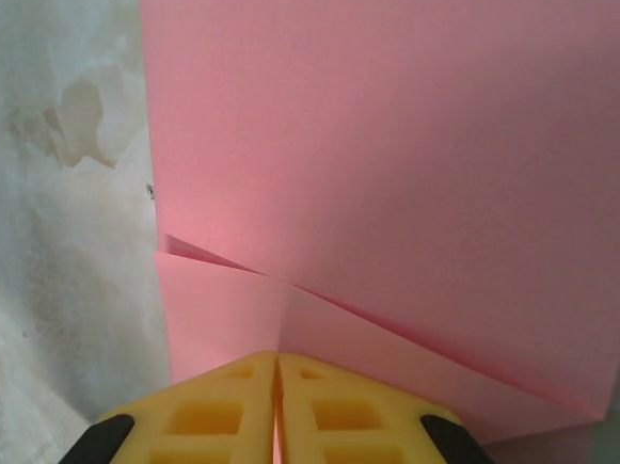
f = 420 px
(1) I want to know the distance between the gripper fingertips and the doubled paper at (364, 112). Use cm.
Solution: Roughly 5.9 cm
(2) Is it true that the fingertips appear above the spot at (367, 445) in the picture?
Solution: Yes
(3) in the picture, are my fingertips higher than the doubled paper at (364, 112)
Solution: No
